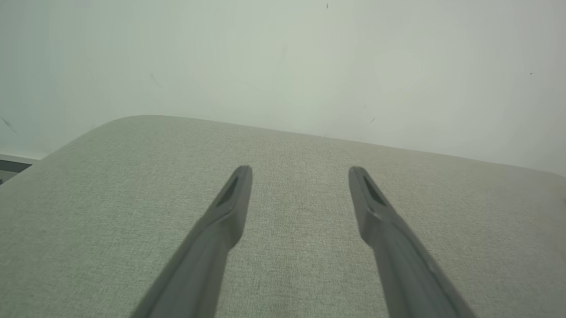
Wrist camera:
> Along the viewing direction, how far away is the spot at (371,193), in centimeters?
about 9.0 centimeters
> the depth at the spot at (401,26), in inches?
about 22.2 inches
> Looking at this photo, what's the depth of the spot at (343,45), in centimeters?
about 58.8 centimeters
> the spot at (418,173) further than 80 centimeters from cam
no
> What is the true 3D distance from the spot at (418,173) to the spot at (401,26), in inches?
about 15.1 inches
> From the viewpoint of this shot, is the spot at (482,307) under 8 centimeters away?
no
